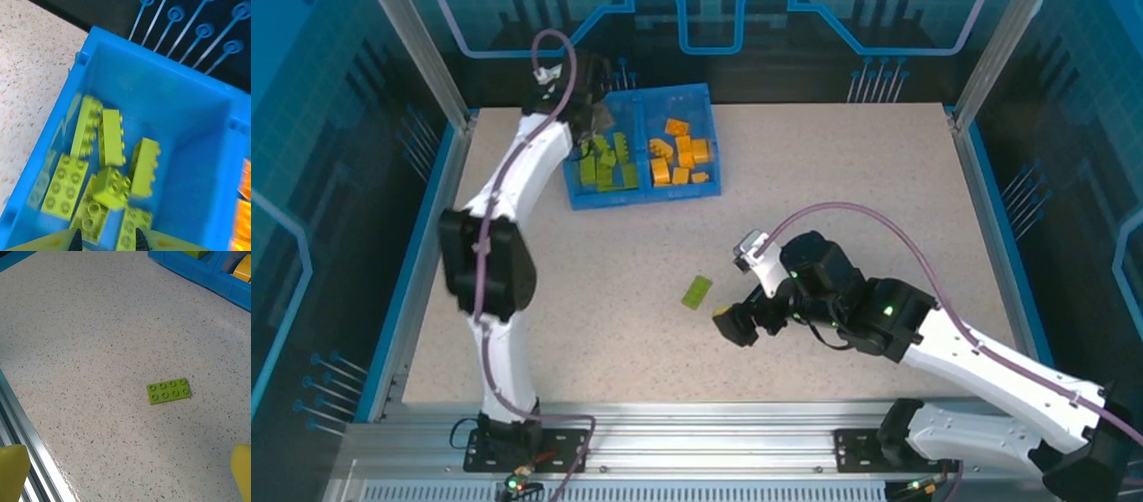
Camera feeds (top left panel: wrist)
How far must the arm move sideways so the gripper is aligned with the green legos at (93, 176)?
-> 2cm to the left
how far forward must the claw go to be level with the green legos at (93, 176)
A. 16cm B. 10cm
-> A
